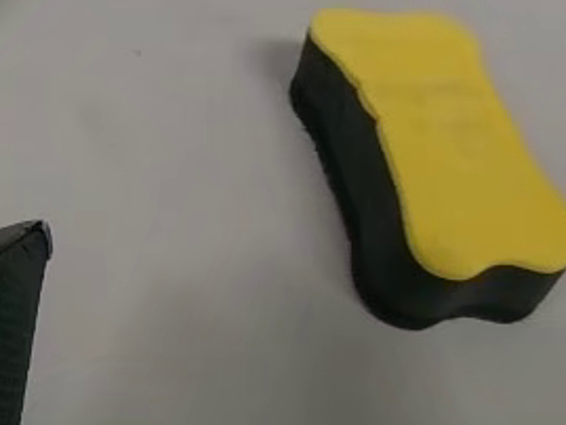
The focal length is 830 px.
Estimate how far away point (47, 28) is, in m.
0.18
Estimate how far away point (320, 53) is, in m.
0.17
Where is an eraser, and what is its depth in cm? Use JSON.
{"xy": [438, 160], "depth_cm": 14.8}
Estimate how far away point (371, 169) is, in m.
0.15
